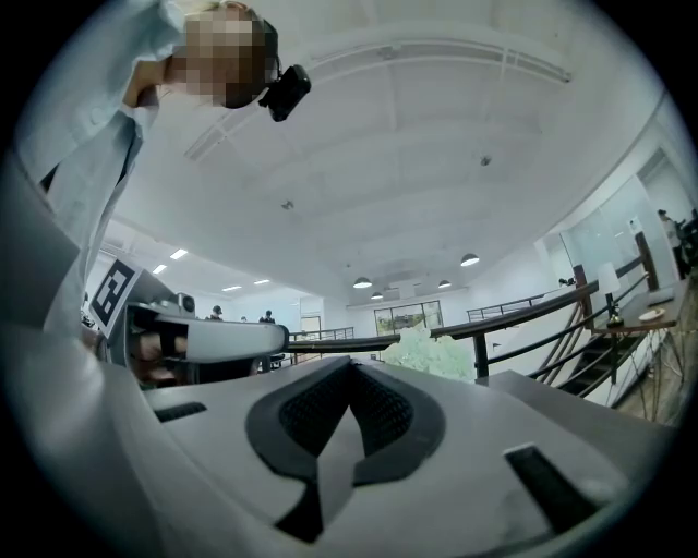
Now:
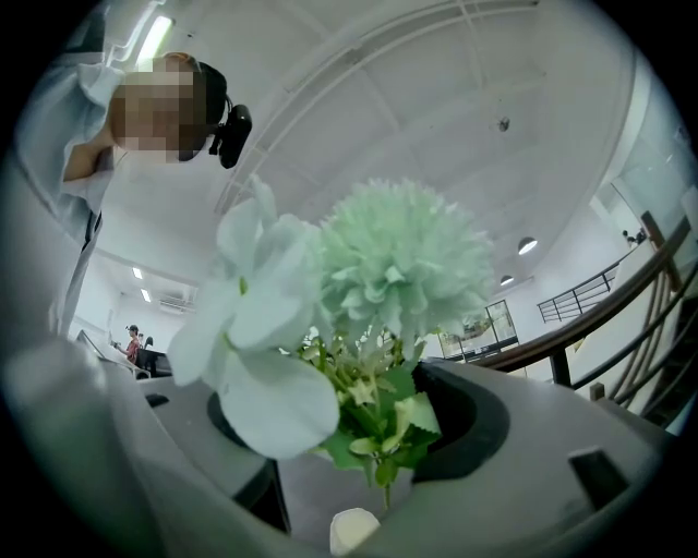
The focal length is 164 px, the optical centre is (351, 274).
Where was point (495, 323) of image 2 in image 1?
[427, 318]
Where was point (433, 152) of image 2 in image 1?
[415, 159]
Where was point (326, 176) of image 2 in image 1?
[312, 149]
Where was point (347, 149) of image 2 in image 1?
[341, 131]
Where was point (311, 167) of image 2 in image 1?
[300, 136]
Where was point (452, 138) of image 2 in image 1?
[436, 154]
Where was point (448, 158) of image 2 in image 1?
[426, 169]
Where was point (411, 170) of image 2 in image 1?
[391, 169]
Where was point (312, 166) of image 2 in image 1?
[301, 135]
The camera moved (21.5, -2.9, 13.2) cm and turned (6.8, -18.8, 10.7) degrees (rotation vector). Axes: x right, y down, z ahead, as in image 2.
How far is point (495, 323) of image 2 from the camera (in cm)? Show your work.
Same point in image 1: (427, 318)
Lens distortion: too large to triangulate
Depth ≈ 538.3 cm
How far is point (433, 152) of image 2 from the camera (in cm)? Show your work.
Same point in image 1: (415, 159)
Lens distortion: too large to triangulate
Depth ≈ 208.3 cm
